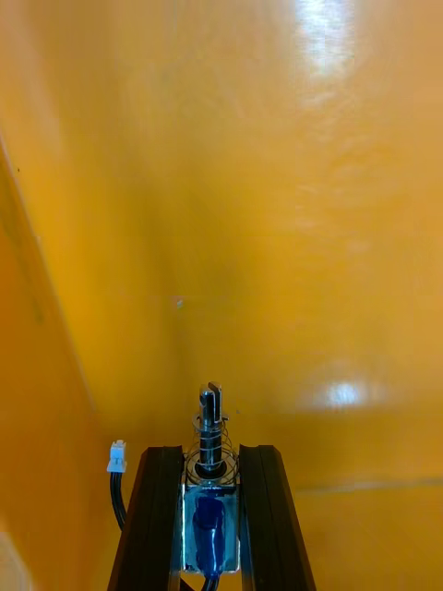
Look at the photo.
Camera-to-surface at (65, 459) range?
A) 273 millimetres
B) 474 millimetres
C) 157 millimetres
D) 91 millimetres
Answer: C
Measure how far the surface at (65, 459) and the surface at (182, 327) are from each other.
A) 38 millimetres
B) 77 millimetres
Answer: B
farther from camera: the surface at (212, 159) or the surface at (182, 327)?
A) the surface at (212, 159)
B) the surface at (182, 327)
Answer: B
In the actual world, the surface at (332, 80) is how far from the surface at (120, 32)?
A) 76 millimetres
B) 123 millimetres
Answer: A
Range to the surface at (332, 80)?
A) 216 millimetres
B) 373 millimetres
C) 642 millimetres
D) 125 millimetres
Answer: D
How far off is the surface at (389, 144) from whoever took this picture?
A) 82 millimetres
B) 131 millimetres
Answer: B
